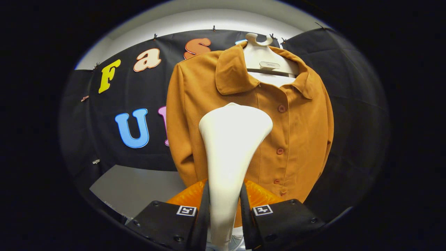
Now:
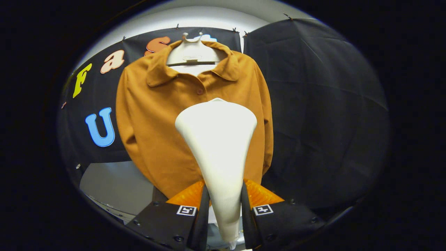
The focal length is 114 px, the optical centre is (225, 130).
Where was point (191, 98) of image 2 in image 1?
[272, 115]
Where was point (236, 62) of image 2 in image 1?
[310, 77]
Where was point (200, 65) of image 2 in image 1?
[276, 75]
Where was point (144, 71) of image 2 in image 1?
[210, 73]
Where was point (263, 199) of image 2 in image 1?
on the gripper
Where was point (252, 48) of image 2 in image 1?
hidden
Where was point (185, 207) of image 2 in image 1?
on the gripper
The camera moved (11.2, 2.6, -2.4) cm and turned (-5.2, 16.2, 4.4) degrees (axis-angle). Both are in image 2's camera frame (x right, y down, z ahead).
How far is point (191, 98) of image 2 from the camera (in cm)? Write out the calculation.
In image 1: (272, 115)
Lens distortion: too large to triangulate
Depth by eye ≈ 25.7 cm
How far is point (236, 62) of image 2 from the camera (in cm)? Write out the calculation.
In image 1: (310, 77)
Lens distortion: too large to triangulate
Depth by eye ≈ 26.4 cm
